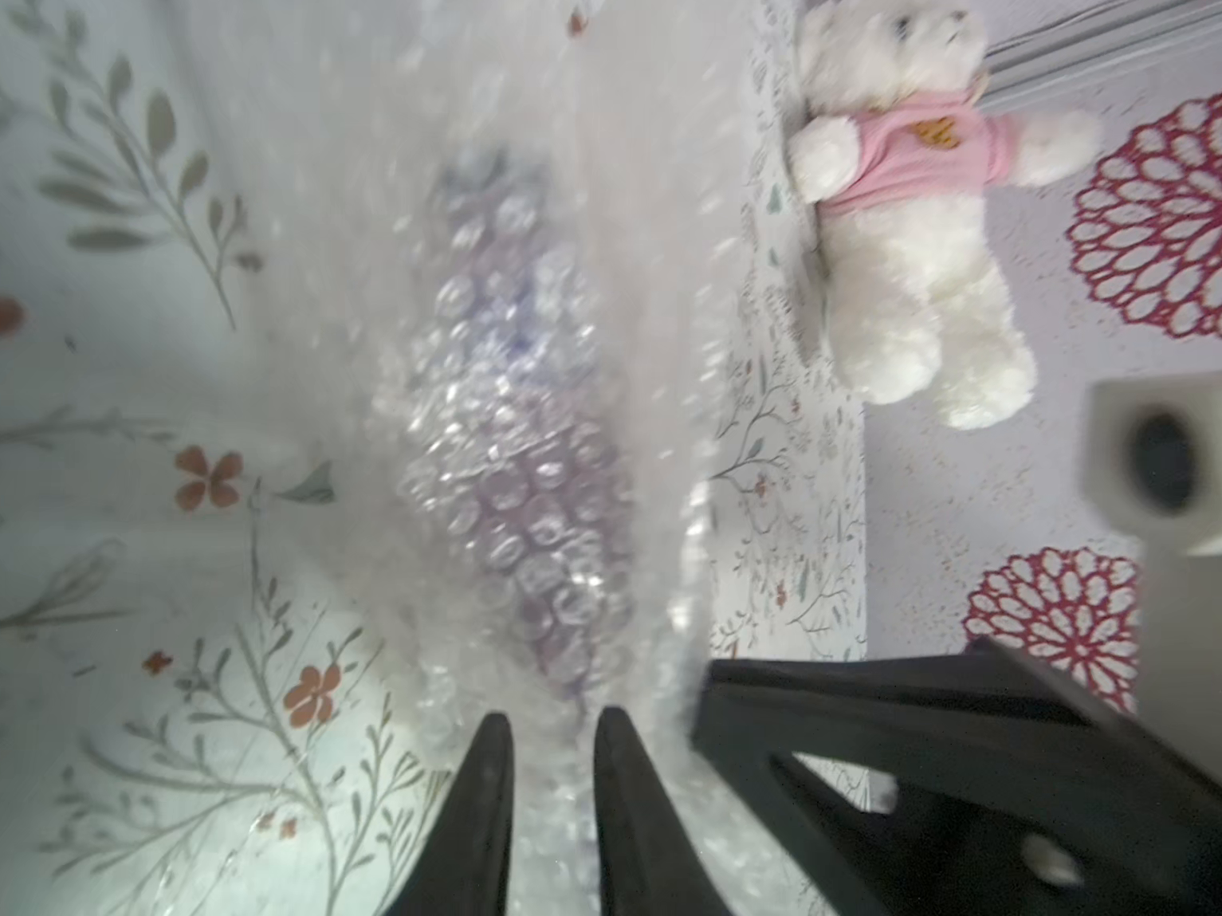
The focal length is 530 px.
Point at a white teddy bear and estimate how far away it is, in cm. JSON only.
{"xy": [900, 153], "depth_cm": 37.4}
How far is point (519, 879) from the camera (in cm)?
12.3
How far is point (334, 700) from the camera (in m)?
0.11
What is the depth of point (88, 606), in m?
0.08
